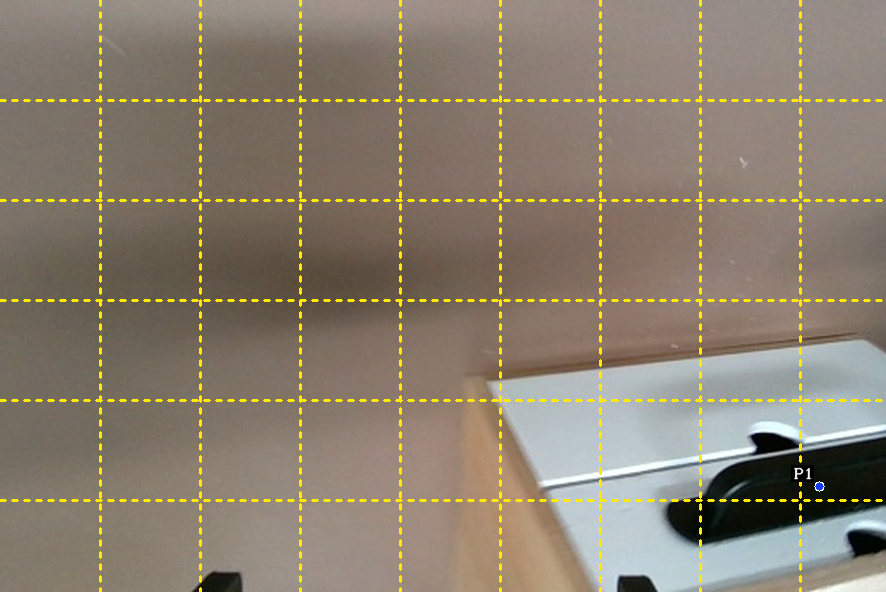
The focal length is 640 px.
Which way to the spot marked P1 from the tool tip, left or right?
Looks like right.
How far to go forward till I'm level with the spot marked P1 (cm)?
Approximately 17.5 cm.
